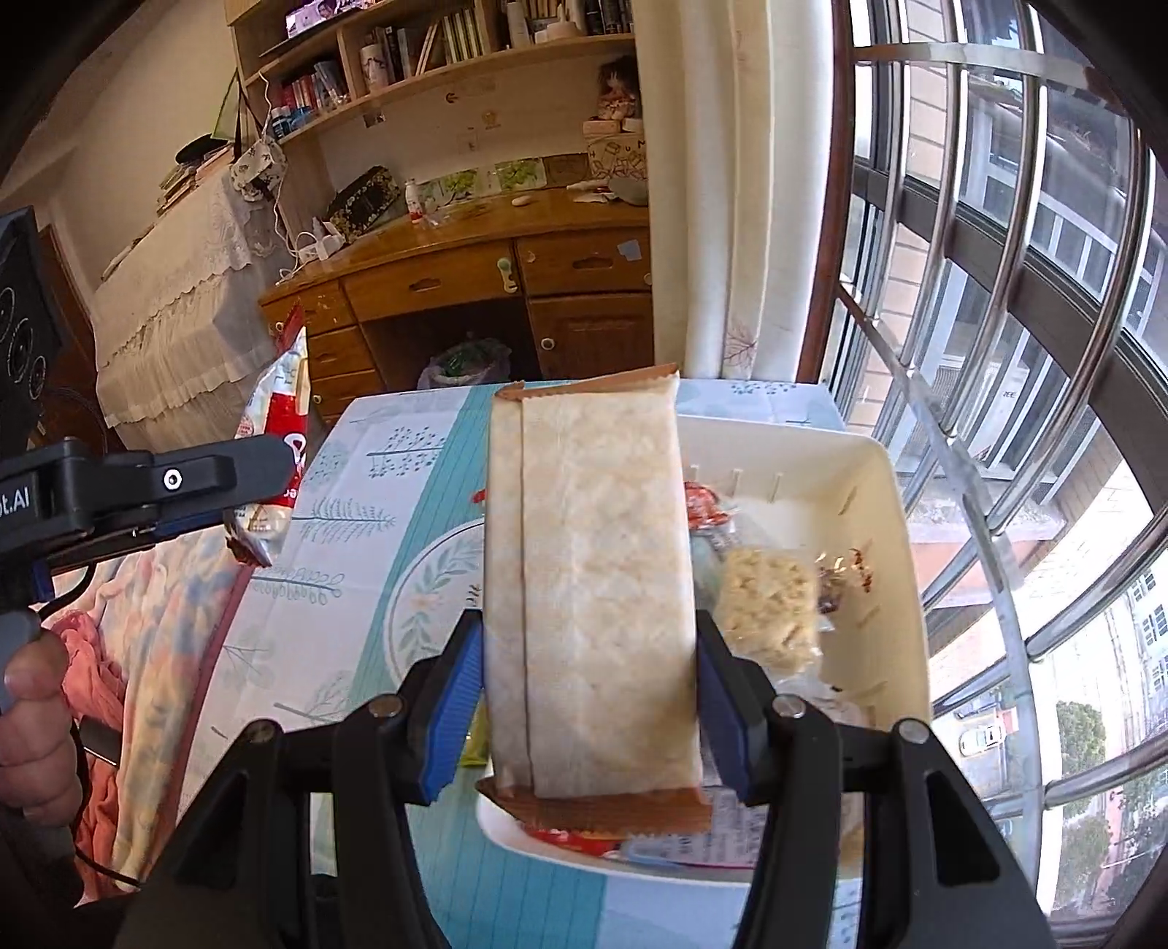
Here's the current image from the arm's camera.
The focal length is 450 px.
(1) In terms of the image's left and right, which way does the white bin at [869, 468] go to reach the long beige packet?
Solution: left
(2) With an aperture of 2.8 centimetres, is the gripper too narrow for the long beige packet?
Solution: yes
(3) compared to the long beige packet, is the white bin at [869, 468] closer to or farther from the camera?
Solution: farther
